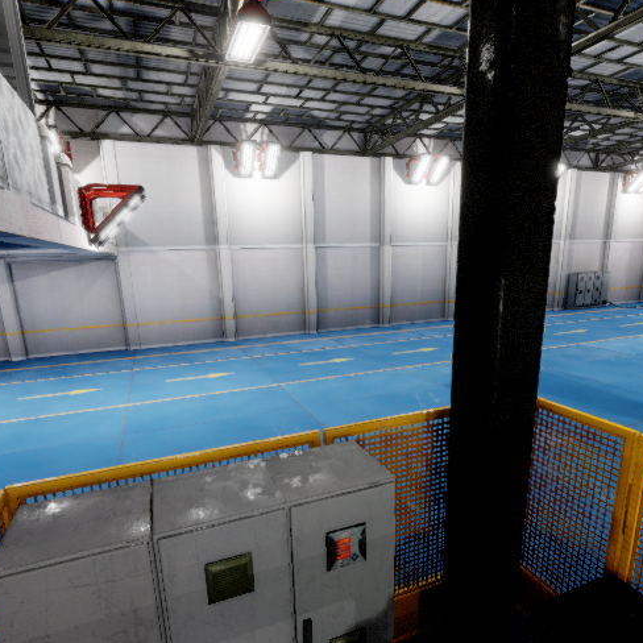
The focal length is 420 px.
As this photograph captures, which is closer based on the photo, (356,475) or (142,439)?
(356,475)

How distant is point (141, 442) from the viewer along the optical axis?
8294 mm

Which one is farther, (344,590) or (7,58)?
(7,58)

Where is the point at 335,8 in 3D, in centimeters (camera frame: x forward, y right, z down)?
(1053, 32, -718)

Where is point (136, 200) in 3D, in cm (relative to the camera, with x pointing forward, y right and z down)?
(969, -412, -263)

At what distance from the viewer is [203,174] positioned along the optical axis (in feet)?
58.6

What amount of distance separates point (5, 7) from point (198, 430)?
279 inches

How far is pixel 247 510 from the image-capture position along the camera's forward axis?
7.10 feet

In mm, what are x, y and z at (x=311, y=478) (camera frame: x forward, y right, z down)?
(2477, -59, 962)

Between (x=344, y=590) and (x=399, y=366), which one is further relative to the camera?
(x=399, y=366)

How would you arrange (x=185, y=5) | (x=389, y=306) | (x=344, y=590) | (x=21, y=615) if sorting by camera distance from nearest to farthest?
(x=21, y=615)
(x=344, y=590)
(x=185, y=5)
(x=389, y=306)

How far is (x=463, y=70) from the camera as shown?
13992 mm

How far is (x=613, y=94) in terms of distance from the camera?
16.5 metres

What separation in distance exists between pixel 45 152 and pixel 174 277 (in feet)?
39.6

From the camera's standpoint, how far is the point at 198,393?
11.4 meters

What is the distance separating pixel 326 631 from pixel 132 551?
131 centimetres

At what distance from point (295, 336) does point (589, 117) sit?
1620cm

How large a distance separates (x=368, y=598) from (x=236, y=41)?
9.93 metres

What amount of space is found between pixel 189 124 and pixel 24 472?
48.0 feet

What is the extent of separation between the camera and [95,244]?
30.1ft

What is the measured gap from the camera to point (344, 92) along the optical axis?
15.7 metres

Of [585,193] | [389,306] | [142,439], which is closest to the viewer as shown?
[142,439]

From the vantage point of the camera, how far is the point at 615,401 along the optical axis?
9.90 metres
